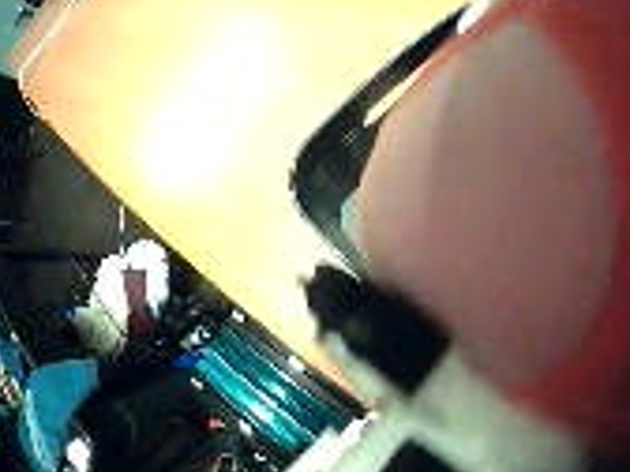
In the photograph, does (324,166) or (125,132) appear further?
(125,132)

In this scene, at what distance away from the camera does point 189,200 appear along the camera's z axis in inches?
15.56

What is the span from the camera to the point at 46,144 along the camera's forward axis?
6.332 feet

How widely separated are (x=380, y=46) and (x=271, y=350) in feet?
1.495

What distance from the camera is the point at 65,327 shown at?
0.938 m

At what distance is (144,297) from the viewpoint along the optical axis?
0.954 metres

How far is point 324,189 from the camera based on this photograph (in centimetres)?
27.5

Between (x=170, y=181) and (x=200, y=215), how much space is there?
0.290ft

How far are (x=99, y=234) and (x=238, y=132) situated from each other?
1764 mm

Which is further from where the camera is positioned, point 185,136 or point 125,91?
point 125,91

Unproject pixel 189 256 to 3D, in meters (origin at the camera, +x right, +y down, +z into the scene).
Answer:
(-0.182, 0.028, 0.382)

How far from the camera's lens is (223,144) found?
393 mm

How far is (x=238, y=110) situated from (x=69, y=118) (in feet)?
1.809

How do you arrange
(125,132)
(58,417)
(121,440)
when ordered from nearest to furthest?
(58,417) < (121,440) < (125,132)

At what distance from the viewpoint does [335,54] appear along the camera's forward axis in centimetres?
36.9

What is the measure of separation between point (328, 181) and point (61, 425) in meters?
0.531

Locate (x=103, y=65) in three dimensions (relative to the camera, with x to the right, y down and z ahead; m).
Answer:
(-0.510, -0.453, 0.526)

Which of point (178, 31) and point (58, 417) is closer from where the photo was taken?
point (58, 417)

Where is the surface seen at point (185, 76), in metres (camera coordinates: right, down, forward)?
(-0.219, -0.292, 0.434)

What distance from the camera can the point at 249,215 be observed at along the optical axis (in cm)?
36.7

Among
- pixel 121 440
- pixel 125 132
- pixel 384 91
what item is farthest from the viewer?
pixel 125 132

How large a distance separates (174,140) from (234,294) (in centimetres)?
27.5

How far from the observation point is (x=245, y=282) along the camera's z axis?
1.171ft
